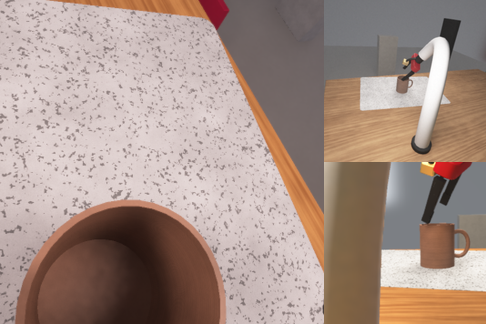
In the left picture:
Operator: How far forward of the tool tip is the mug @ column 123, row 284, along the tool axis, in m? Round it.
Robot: 0.11 meters
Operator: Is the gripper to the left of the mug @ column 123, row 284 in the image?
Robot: no
